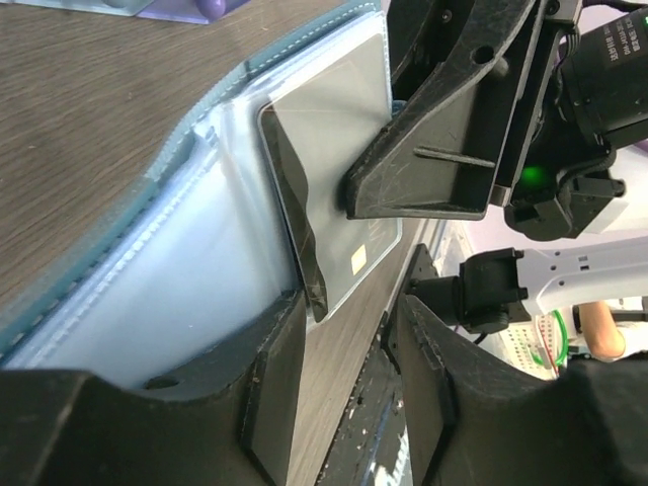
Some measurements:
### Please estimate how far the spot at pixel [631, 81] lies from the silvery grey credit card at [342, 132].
176 mm

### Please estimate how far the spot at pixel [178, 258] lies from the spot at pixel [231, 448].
46 mm

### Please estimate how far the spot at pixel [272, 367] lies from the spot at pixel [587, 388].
68 mm

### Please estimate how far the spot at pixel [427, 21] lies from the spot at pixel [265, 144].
111 mm

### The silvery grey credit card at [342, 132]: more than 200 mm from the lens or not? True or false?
False

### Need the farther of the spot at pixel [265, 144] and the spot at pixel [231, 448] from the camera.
The spot at pixel [265, 144]

